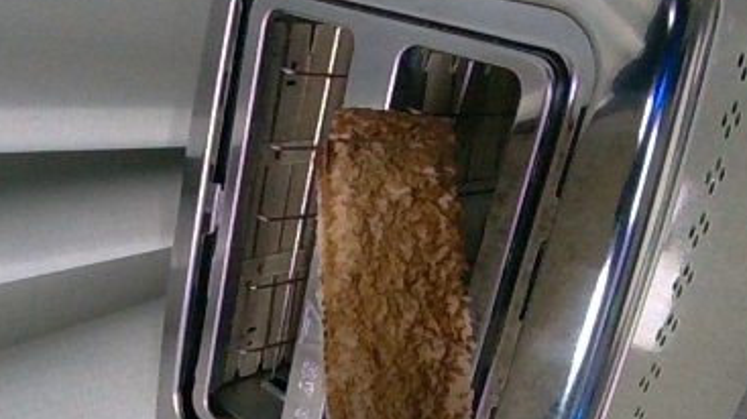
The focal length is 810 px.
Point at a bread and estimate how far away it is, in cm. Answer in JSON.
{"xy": [395, 302], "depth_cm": 8.5}
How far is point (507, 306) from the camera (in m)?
0.19
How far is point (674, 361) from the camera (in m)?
0.22
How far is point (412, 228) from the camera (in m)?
0.09
